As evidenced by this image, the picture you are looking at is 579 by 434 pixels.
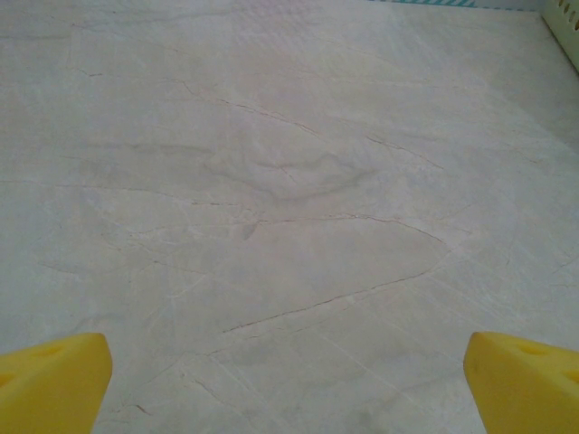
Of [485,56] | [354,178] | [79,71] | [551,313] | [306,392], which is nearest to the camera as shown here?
[306,392]

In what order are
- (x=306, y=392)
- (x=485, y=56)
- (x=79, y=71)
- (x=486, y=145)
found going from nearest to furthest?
(x=306, y=392) → (x=486, y=145) → (x=79, y=71) → (x=485, y=56)

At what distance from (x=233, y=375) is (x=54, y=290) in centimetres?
8.9

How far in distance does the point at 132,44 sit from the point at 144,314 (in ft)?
0.749

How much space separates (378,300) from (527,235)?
0.095 metres

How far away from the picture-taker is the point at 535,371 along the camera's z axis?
2.84 inches

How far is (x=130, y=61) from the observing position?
0.873ft

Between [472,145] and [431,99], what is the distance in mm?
50

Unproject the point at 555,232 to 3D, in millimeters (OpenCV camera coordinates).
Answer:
(146, 8, 189)

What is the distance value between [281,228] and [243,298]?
4.2 centimetres

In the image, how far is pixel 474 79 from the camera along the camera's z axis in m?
0.275

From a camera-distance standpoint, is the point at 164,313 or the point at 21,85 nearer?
the point at 164,313

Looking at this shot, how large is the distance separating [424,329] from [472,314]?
0.082ft

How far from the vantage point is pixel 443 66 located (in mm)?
284

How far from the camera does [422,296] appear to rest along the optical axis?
163 mm

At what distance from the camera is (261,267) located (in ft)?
0.552

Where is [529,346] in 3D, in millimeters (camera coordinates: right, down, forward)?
(58, 30, 83)

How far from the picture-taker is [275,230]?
18.1 centimetres

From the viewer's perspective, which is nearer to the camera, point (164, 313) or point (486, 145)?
point (164, 313)

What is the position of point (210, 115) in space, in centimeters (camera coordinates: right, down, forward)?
(-4.8, -6.8, 23.3)

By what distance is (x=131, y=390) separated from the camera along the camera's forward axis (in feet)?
0.439

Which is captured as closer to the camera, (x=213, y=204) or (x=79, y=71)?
(x=213, y=204)

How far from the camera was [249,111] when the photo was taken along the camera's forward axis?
0.237 metres
